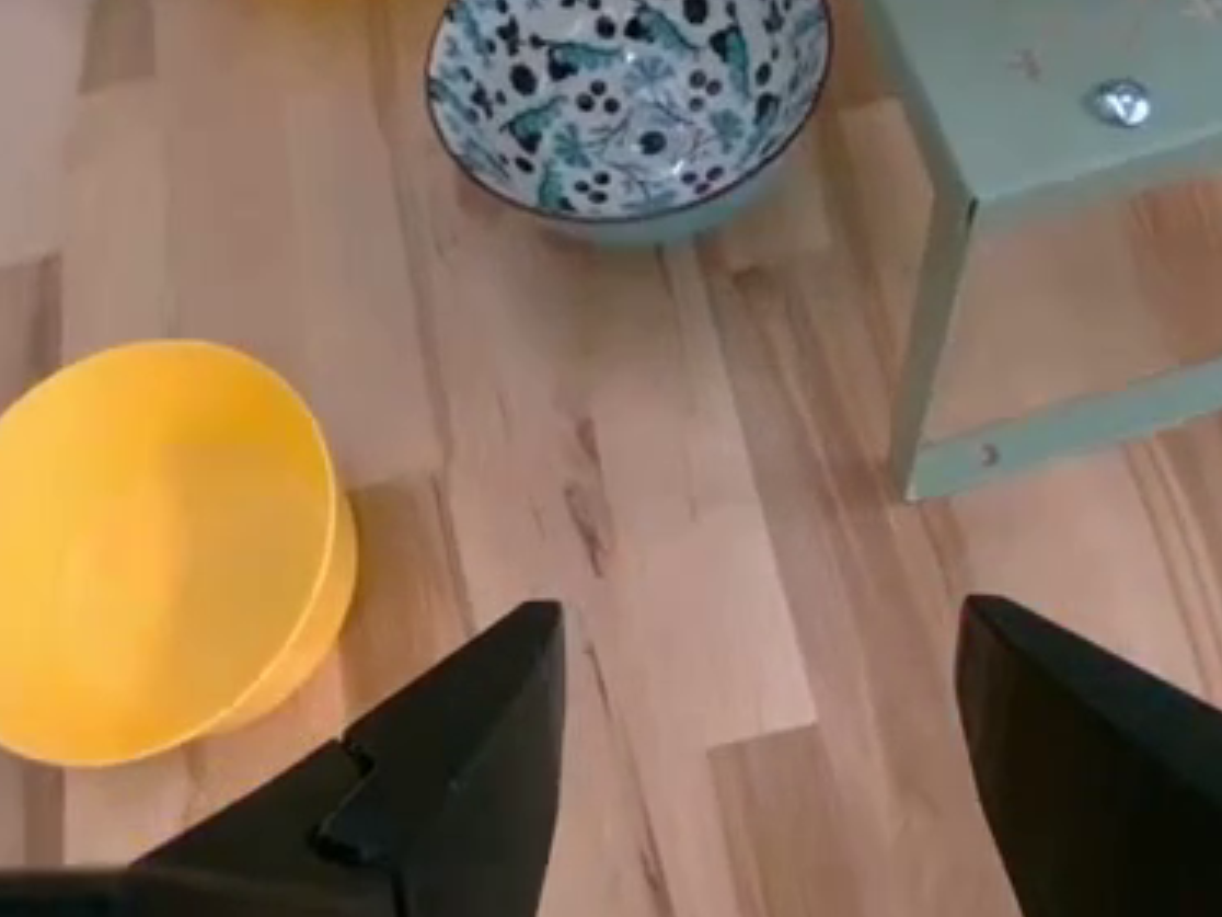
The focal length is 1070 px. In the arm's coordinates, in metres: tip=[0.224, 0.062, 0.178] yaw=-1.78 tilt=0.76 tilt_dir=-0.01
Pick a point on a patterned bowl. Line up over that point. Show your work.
Patterned bowl: pixel (629, 60)
Going straight down, the gripper lands at: (842, 790)
Gap right in the picture ≈ -0.057 m
Gap up in the picture ≈ 0.234 m
Picture right, in the arm's axes = (cos(yaw), sin(yaw)) = (cos(-1.78), sin(-1.78)) = (-0.208, -0.978)
Picture up, in the arm's axes = (-sin(yaw), cos(yaw)) = (0.978, -0.208)
Move = gap right × picture right + gap up × picture up = -0.057 × (-0.208, -0.978) + 0.234 × (0.978, -0.208) = (0.241, 0.007) m
New position = tip + move = (0.224, 0.062) + (0.241, 0.007) = (0.465, 0.069) m
Distance to move = √(0.241² + 0.007²) = 0.241 m
Lined up to begin with (within 0.02 m)? 0.241 ≥ 0.02, so no
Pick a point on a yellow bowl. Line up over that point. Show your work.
Yellow bowl: pixel (139, 550)
Going straight down, the gripper lands at: (842, 790)
Gap right in the picture ≈ -0.213 m
Gap up in the picture ≈ 0.072 m
Picture right, in the arm's axes = (cos(yaw), sin(yaw)) = (cos(-1.78), sin(-1.78)) = (-0.208, -0.978)
Picture up, in the arm's axes = (-sin(yaw), cos(yaw)) = (0.978, -0.208)
Move = gap right × picture right + gap up × picture up = -0.213 × (-0.208, -0.978) + 0.072 × (0.978, -0.208) = (0.115, 0.193) m
New position = tip + move = (0.224, 0.062) + (0.115, 0.193) = (0.339, 0.255) m
Distance to move = √(0.115² + 0.193²) = 0.225 m
Lined up to begin with (within 0.02 m)? 0.225 ≥ 0.02, so no
